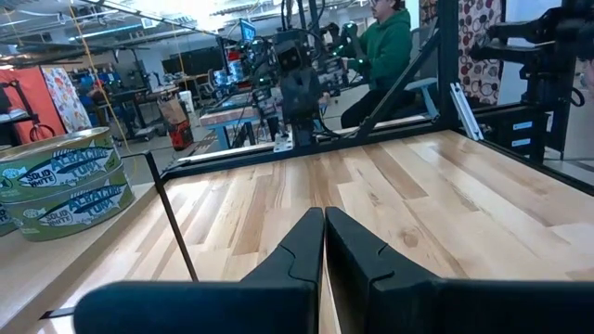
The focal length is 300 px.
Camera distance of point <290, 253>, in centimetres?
7 cm
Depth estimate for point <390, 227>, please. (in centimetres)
41 cm
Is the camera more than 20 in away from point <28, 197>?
No
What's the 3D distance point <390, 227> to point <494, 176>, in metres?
0.22 m
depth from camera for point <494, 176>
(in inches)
19 in
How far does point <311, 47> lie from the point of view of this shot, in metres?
0.58 m
